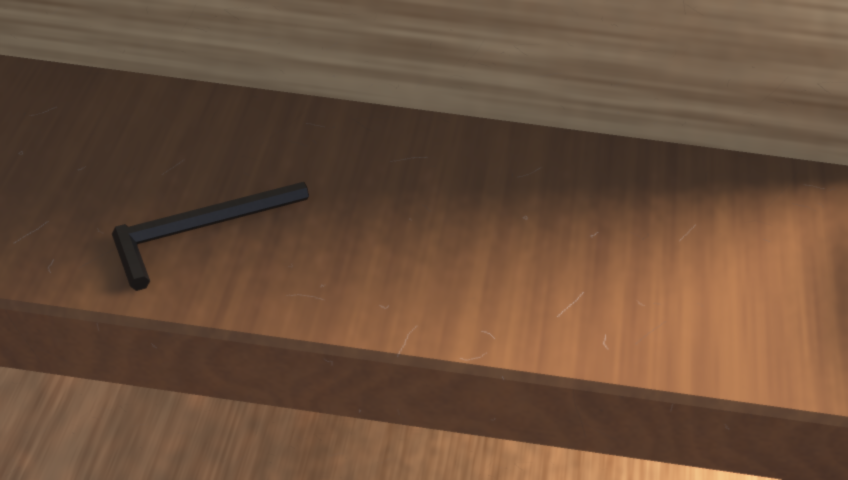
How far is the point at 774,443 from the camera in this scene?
0.337 metres

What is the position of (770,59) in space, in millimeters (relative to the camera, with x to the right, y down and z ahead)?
(101, -53, 375)

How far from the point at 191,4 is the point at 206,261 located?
0.088 meters

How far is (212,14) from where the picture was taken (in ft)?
1.308

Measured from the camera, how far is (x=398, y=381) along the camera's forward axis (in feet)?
1.127

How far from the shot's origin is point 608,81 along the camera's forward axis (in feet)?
1.281

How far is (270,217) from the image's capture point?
1.227 ft

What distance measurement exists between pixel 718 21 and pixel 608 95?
0.042 m

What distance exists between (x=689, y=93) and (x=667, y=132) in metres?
0.017

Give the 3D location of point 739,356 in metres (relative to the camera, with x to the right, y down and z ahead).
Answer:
(0.084, 0.031, 0.341)

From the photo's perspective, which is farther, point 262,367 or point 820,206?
point 820,206

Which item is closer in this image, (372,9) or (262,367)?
(262,367)

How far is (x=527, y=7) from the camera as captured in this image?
0.377 meters

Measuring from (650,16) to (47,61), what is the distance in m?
0.198

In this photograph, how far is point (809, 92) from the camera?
380mm

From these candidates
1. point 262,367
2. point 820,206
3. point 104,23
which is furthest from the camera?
point 104,23

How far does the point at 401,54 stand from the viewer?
1.302 ft

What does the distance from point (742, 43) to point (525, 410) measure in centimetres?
12.5

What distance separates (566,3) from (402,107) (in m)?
0.067

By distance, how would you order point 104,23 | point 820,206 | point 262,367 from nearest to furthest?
point 262,367 < point 820,206 < point 104,23

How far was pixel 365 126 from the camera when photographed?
0.404 metres

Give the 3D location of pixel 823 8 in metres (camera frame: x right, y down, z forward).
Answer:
(0.112, -0.065, 0.360)

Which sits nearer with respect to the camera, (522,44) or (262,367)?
(262,367)
